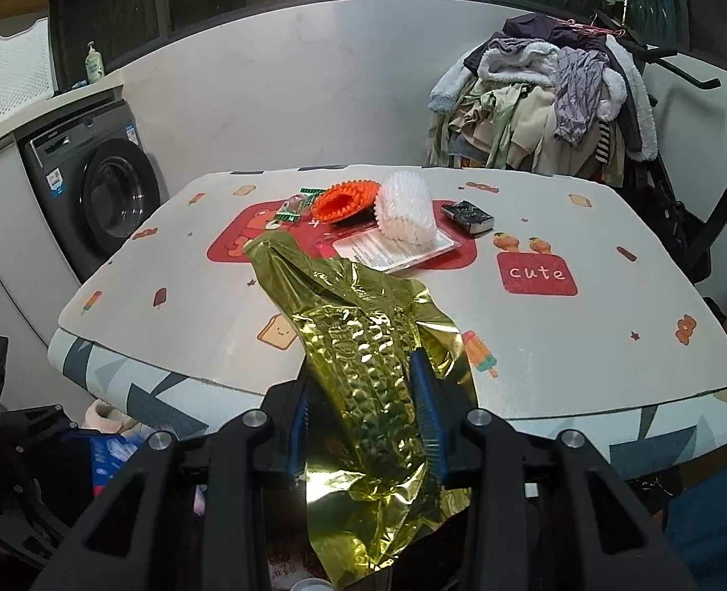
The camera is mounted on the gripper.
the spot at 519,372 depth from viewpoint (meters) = 0.242
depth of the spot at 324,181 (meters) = 0.583
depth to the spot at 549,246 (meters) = 0.364
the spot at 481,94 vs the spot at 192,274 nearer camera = spot at 192,274
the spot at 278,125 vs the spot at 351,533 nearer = spot at 351,533
